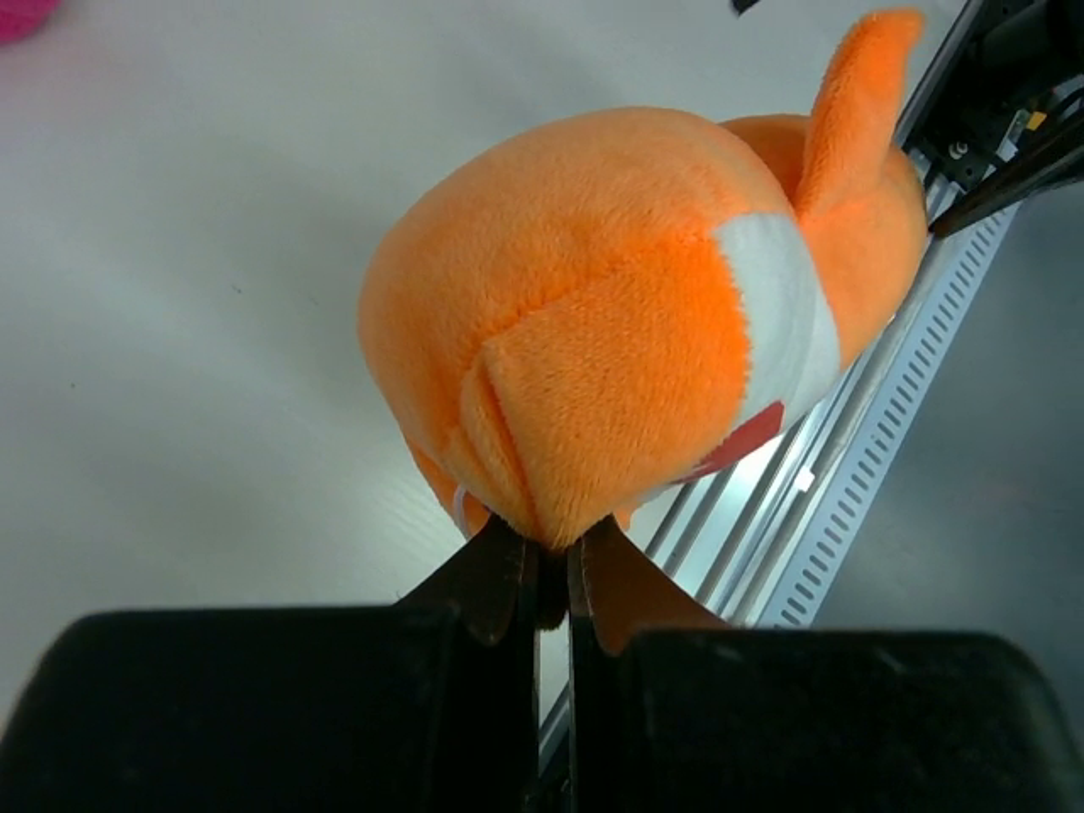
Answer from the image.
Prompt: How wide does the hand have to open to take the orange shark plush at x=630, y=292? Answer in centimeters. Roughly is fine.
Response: 7 centimeters

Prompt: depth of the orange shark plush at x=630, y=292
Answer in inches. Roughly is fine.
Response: 4 inches

